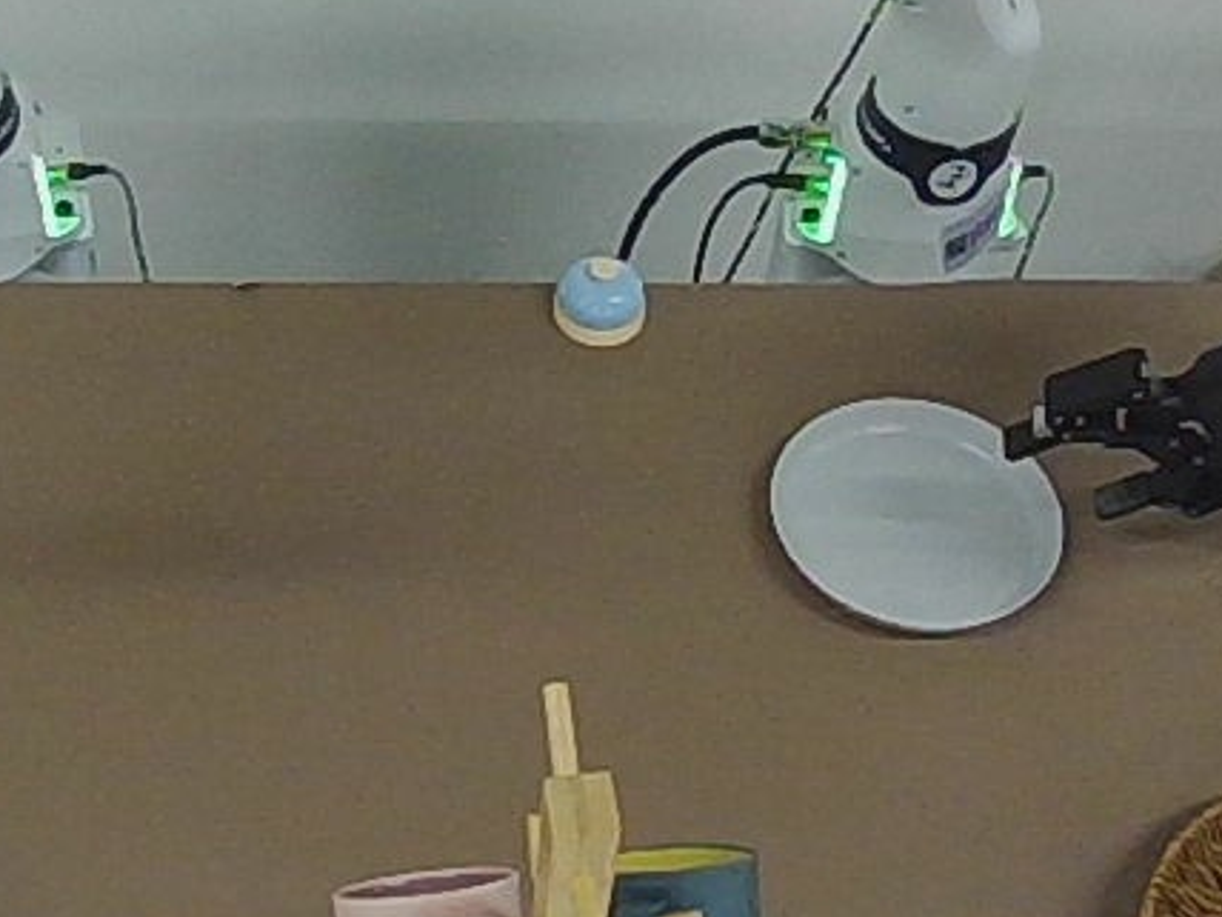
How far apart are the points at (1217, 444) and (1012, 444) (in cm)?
11.7
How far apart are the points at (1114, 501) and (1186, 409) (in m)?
0.117
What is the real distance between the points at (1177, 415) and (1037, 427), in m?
0.078
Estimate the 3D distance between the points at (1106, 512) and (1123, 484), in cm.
2.0
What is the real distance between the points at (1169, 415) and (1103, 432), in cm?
3.7
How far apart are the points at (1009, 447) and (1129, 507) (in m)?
0.100
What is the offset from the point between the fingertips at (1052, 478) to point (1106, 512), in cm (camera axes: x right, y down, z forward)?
3.8, 2.1, 1.2
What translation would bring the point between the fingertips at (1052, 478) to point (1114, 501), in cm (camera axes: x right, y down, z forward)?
4.3, 1.3, 1.1
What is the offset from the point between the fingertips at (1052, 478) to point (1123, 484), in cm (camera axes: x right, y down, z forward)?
4.8, 0.3, 1.0
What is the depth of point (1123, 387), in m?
0.971
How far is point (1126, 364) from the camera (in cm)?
97.5
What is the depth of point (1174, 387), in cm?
98.2
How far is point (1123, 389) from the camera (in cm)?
97.0
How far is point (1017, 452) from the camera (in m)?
1.043
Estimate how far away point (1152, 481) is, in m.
1.073
